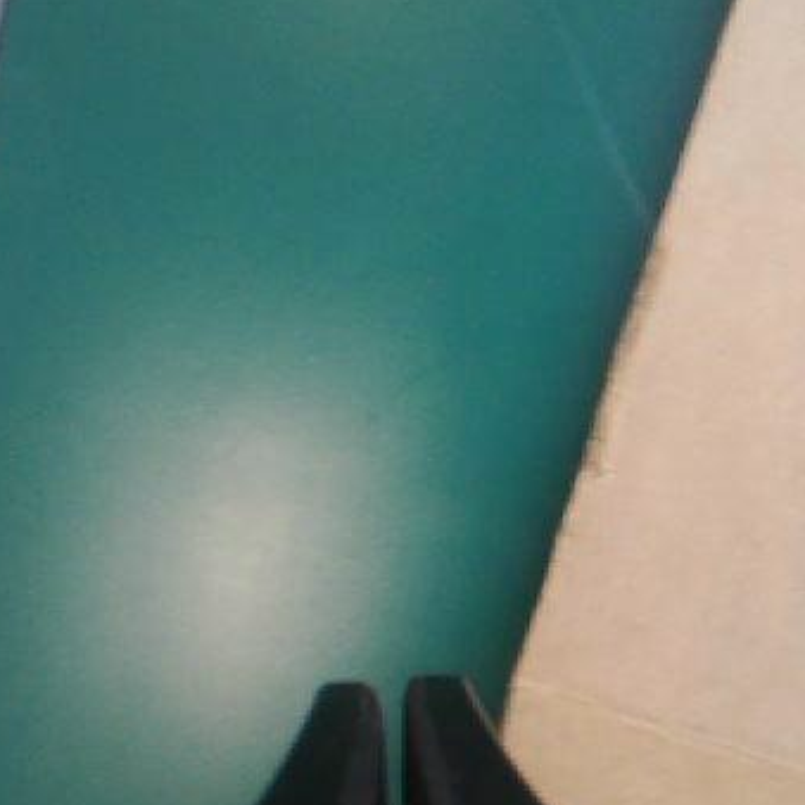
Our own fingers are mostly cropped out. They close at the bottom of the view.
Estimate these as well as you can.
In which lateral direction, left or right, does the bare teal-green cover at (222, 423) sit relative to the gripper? Left
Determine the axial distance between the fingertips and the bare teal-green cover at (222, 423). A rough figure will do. Approximately 16cm
